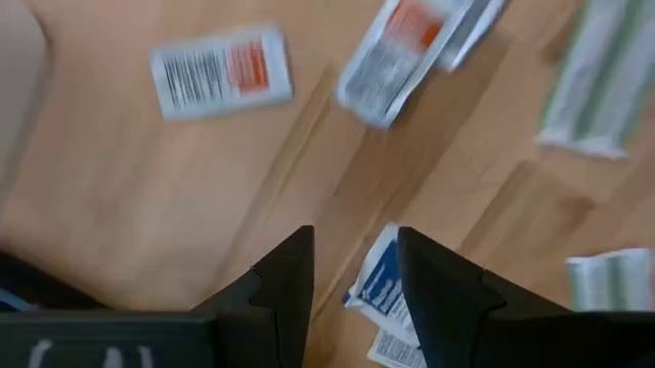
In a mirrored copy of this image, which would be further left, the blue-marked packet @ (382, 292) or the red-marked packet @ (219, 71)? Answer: the blue-marked packet
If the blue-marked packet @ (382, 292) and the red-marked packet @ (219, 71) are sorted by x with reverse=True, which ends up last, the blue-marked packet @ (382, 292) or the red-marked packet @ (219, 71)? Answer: the red-marked packet
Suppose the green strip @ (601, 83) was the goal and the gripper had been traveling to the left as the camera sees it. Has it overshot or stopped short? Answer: overshot
